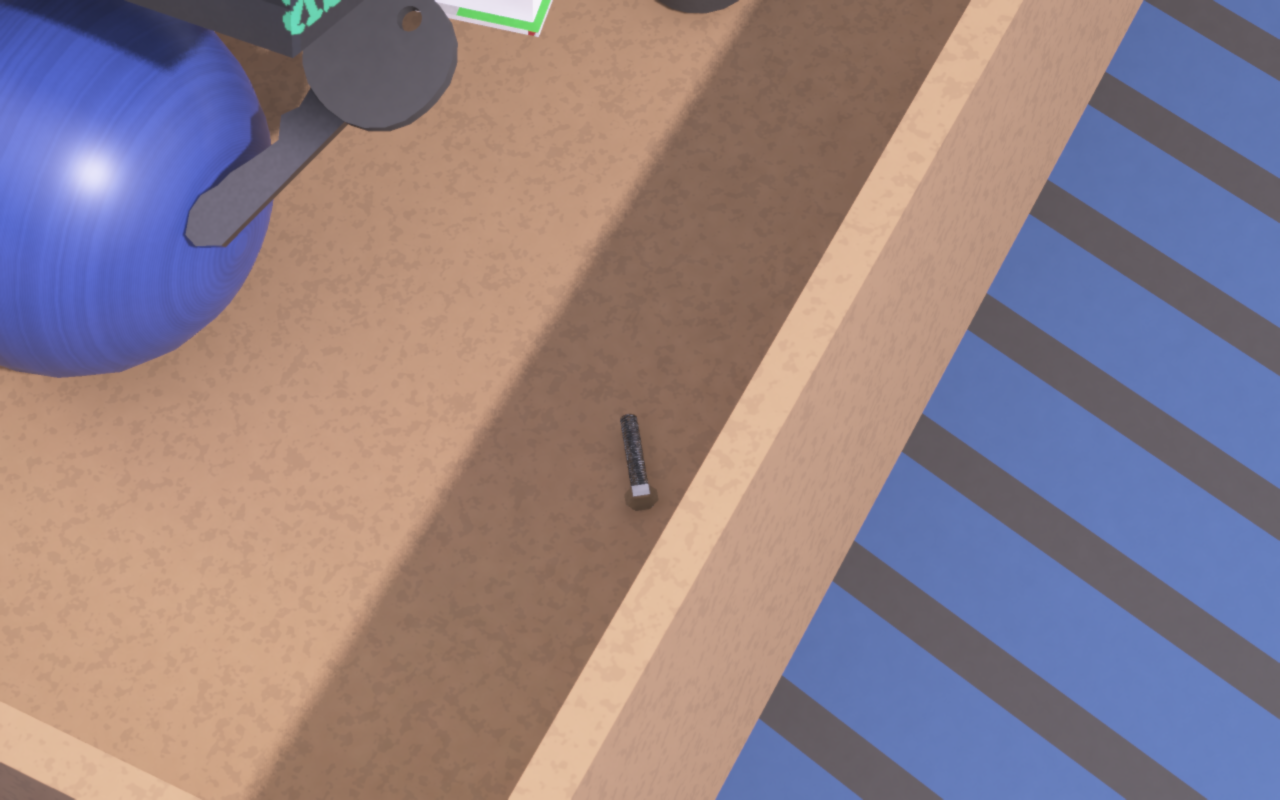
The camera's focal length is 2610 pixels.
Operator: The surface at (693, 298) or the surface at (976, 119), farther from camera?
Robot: surface at (693, 298)
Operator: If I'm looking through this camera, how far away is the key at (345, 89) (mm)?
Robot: 401
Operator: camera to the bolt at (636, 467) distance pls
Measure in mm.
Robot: 427
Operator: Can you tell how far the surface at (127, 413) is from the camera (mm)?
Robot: 442
